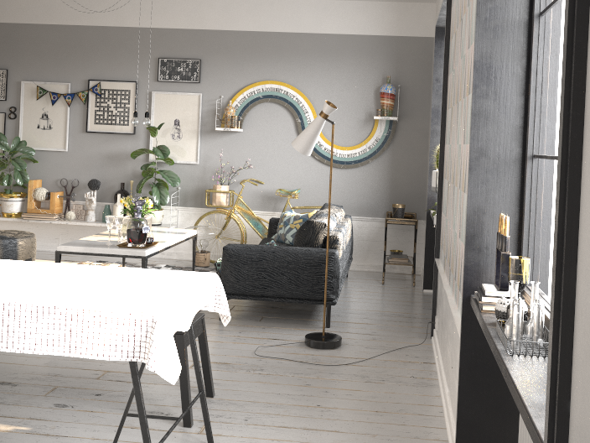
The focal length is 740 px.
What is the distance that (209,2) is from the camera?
827 cm

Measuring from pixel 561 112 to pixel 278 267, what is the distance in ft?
14.4

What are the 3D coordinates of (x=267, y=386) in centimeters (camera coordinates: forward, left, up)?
(438, 15, -94)

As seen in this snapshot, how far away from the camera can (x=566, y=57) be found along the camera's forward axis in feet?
4.36

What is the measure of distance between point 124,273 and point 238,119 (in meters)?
4.97

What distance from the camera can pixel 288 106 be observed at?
824 cm

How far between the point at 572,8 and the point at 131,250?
16.1ft

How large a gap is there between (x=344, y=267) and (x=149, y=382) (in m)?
2.64

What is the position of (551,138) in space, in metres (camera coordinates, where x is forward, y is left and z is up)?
(3.05, -1.08, 0.34)

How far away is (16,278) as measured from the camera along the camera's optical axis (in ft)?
10.5

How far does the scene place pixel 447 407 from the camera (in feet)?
12.9

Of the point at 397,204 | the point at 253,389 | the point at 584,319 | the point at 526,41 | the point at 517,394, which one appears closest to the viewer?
the point at 584,319

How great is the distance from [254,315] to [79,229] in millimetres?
3534

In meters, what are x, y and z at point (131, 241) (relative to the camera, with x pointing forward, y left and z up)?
(5.96, 1.29, -0.15)

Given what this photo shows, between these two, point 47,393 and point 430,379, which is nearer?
point 47,393

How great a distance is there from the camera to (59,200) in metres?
8.58

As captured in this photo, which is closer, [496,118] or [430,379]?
[496,118]

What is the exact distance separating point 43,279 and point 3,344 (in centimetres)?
45

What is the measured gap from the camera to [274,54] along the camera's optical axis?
8.24 meters

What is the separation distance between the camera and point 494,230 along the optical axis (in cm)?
312

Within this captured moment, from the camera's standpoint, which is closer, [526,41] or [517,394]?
[517,394]

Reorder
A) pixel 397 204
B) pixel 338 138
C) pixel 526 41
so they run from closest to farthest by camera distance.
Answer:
pixel 526 41 → pixel 397 204 → pixel 338 138

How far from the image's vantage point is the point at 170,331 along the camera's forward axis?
107 inches
